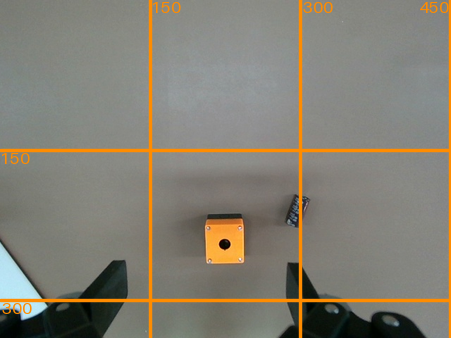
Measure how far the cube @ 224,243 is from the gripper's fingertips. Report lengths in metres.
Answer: approximately 0.367 meters
